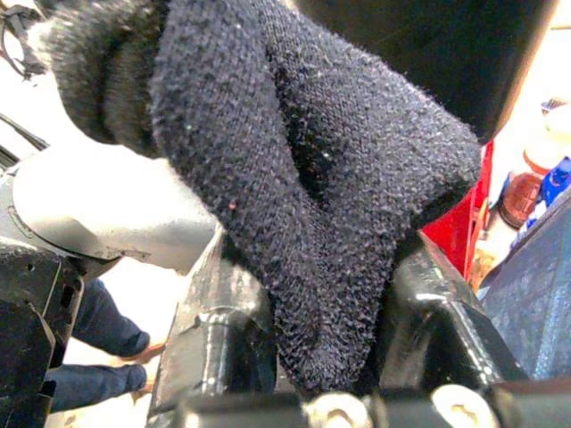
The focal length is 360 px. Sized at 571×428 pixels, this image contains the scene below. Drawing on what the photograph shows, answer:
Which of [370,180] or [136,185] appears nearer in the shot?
[370,180]

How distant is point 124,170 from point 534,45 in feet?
1.033

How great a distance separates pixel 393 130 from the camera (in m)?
0.063

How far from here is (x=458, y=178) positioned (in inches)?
2.48

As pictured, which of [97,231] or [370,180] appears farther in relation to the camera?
[97,231]

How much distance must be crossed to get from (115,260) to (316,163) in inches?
9.15

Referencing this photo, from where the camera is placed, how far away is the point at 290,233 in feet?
0.202

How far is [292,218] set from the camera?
0.202 ft

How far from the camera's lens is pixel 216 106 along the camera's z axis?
0.056 m

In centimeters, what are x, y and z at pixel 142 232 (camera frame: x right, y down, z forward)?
(-8.9, 1.4, 22.1)

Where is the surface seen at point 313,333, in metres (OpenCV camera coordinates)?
(0.005, 0.022, 0.065)

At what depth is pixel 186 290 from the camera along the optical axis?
6.1cm

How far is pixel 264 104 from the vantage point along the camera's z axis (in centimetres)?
6.0

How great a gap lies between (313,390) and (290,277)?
2.2cm

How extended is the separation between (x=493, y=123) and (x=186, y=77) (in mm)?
344

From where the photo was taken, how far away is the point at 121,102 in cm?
6.4

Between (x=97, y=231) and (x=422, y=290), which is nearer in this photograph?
(x=422, y=290)

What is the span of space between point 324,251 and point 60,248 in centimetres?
21.5

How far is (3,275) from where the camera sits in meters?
0.188

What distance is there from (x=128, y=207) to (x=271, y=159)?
0.179 m

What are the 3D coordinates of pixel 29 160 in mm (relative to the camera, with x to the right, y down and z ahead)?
(-159, -30, 222)
